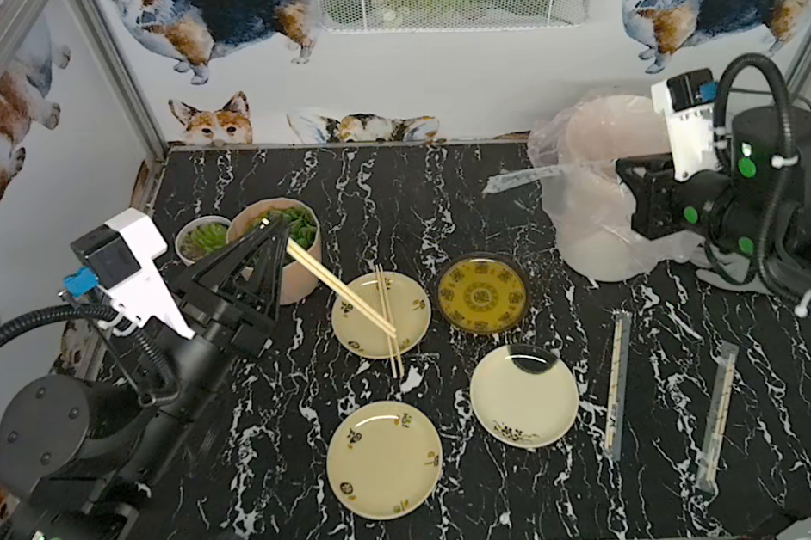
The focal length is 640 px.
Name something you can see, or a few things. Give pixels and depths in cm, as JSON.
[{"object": "cream plate", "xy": [382, 454], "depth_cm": 85.7}, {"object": "cream plate chipped right", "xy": [543, 404], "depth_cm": 89.7}]
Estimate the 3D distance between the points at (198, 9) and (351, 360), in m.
0.62
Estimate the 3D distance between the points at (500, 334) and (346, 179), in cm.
41.7
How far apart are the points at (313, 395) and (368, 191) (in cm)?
39.3
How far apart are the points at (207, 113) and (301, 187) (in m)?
0.25
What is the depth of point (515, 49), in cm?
113.5
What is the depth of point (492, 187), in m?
0.61
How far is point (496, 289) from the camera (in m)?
1.03
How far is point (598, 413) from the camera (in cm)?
90.3
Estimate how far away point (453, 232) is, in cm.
111.3
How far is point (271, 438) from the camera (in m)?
0.88
